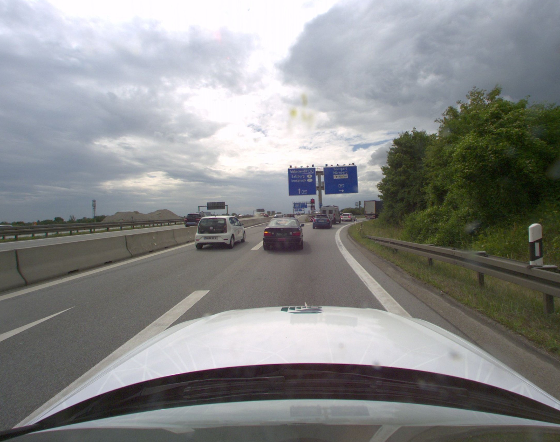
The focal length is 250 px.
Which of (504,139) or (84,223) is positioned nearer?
(504,139)

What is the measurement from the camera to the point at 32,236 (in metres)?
21.7

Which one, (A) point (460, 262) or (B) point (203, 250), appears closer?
(A) point (460, 262)

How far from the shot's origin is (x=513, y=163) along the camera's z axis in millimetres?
8127

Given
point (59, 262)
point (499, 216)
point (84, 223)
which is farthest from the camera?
point (84, 223)

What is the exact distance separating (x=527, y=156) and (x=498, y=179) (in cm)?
108

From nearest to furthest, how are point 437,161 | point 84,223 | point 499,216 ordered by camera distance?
1. point 499,216
2. point 437,161
3. point 84,223

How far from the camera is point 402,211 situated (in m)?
19.9

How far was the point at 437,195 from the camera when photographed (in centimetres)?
1381

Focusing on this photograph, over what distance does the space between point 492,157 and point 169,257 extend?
12.0 meters

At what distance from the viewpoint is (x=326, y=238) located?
14423mm

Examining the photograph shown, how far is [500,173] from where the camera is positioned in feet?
29.1

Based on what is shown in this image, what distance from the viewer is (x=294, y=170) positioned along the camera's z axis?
5169 cm

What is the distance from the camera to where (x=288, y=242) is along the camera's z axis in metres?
9.84

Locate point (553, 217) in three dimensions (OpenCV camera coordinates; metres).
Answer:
(8.33, -0.09, 7.05)

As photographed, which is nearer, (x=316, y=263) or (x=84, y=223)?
(x=316, y=263)

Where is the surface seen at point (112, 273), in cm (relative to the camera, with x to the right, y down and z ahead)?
(-435, 136, 700)

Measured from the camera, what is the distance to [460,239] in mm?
9516

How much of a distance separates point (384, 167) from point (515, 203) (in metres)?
15.0

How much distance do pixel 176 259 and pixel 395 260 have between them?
7.24 meters

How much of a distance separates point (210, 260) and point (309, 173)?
4512 cm

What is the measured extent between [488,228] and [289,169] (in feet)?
146

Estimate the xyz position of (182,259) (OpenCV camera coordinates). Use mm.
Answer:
(-3279, 1293, 8934)
